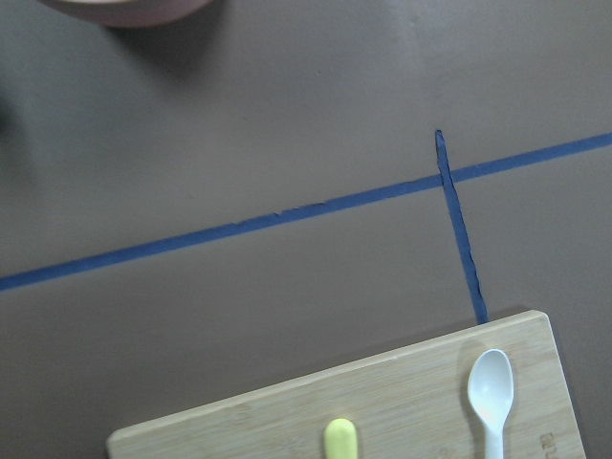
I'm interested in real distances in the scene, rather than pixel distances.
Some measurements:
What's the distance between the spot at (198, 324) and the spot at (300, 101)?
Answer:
Roughly 7.4 inches
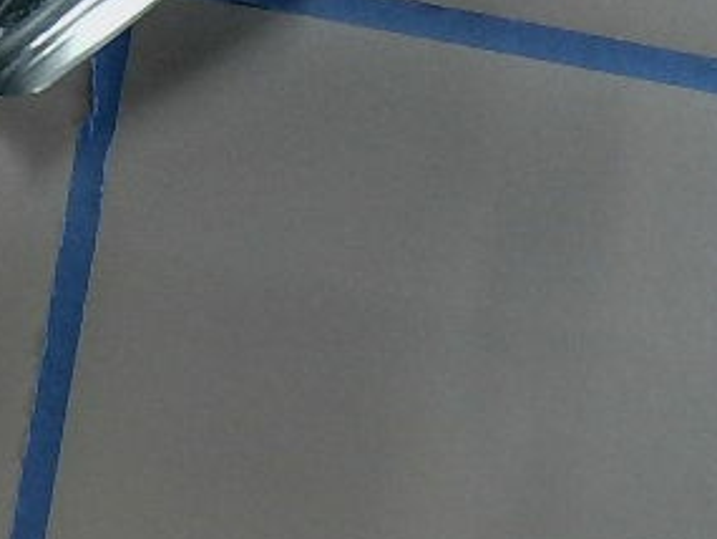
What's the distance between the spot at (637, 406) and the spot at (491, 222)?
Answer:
Roughly 2.7 inches
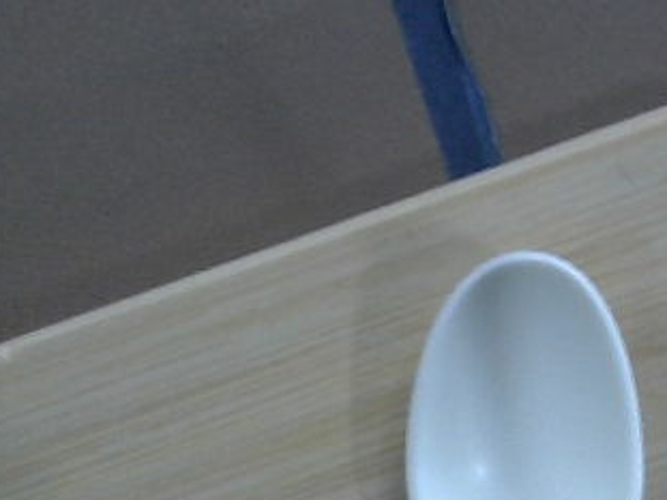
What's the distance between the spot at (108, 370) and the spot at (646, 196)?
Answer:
Roughly 3.5 inches
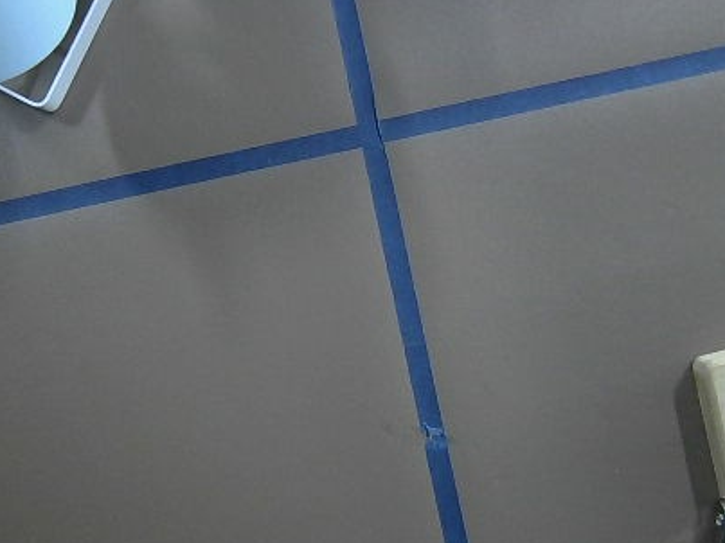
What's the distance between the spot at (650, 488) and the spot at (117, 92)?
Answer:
Roughly 11.4 inches
